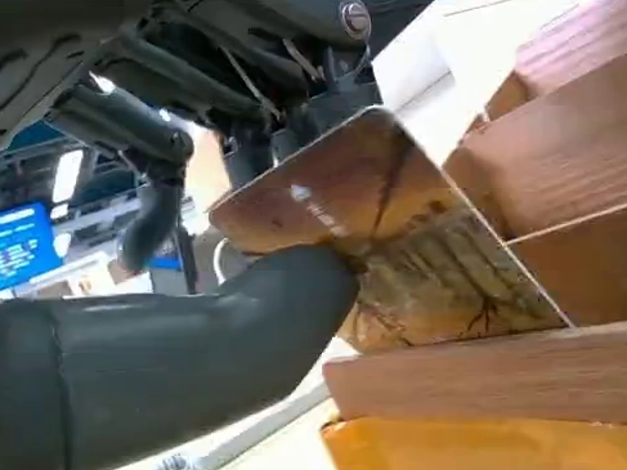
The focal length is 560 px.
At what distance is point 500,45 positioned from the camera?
1.623 ft

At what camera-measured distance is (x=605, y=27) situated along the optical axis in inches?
8.20

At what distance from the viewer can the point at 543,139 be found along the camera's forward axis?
0.190 meters

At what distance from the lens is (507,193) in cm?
20.4

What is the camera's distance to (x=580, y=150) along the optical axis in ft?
0.599

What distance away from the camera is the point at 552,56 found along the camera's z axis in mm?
225
